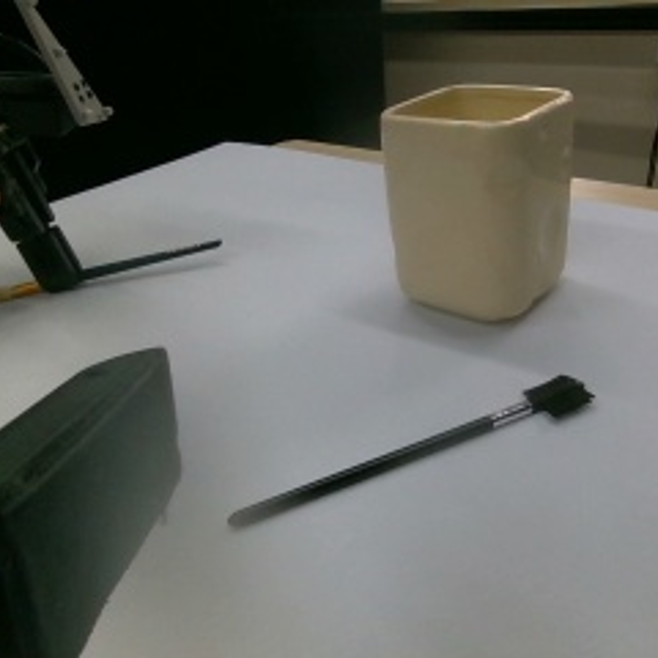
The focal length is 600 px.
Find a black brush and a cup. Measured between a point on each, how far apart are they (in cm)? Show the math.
Black brush: pixel (557, 396), depth ~ 27.0 cm
Cup: pixel (478, 138), depth ~ 27.2 cm
Gap in the image plane ~ 12.3 cm
Depth gap = 27.2 - 27.0 = 0.2 cm
Straight-line distance = sqrt(gap in the image plane**2 + depth gap**2) = sqrt(12.3**2 + 0.2**2) = 12.3 cm
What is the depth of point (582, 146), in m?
1.556
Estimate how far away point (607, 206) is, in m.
0.459
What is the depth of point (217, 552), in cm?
21.7
